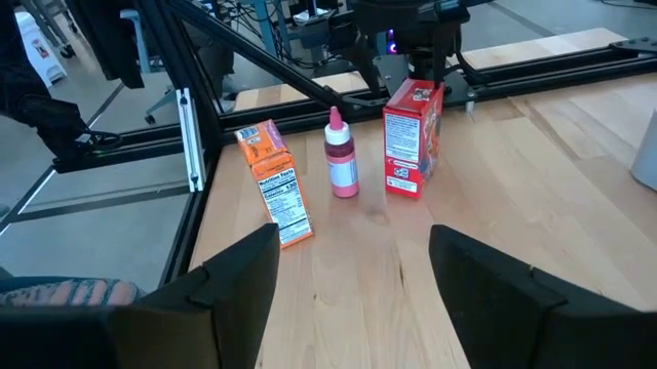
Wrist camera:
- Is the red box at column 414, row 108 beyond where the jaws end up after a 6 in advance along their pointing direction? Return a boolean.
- True
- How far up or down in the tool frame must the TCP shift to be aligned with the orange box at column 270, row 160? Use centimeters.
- It's 3.3 cm down in the gripper's frame.
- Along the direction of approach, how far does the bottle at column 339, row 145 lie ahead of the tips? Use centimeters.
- Close to 26.6 cm.
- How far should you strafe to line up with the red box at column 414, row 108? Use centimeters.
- That's 7.5 cm right.
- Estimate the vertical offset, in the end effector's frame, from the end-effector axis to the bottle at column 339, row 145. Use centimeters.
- It's 3.6 cm down in the gripper's frame.
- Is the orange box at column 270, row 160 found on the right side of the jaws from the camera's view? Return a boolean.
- False
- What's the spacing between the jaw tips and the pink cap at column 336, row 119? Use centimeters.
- My estimate: 26.7 cm.
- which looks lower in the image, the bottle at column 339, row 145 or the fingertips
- In the image, the fingertips appear lower than the bottle at column 339, row 145.
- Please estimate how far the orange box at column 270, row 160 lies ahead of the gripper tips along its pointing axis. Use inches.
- The orange box at column 270, row 160: 7.7 in.
